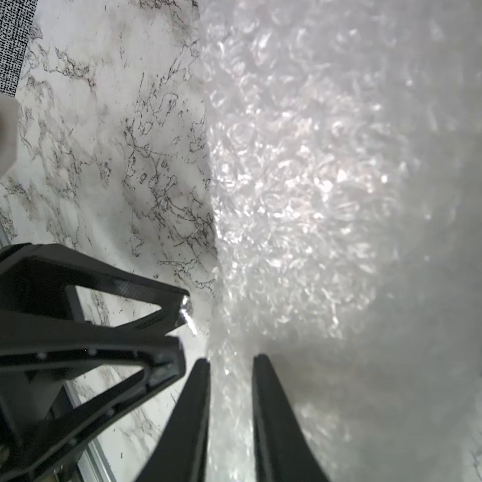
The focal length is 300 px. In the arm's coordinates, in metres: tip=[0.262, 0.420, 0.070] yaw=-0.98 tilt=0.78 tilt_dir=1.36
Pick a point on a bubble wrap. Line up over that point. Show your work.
Bubble wrap: pixel (368, 58)
Where the gripper would land: (254, 362)
Offset right in the image ≈ 0.043 m
Offset up in the image ≈ 0.082 m
Image right, in the arm's axes = (cos(yaw), sin(yaw)) = (cos(-0.98), sin(-0.98)) = (0.557, -0.830)
Image up, in the arm's axes = (-sin(yaw), cos(yaw)) = (0.830, 0.557)
Move = offset right · image right + offset up · image up = 0.043 · (0.557, -0.830) + 0.082 · (0.830, 0.557) = (0.092, 0.010) m
New position = tip + move = (0.262, 0.420) + (0.092, 0.010) = (0.354, 0.430) m
Distance to move = √(0.092² + 0.010²) = 0.093 m
Lined up before the move (within 0.02 m)? 0.093 ≥ 0.02, so no
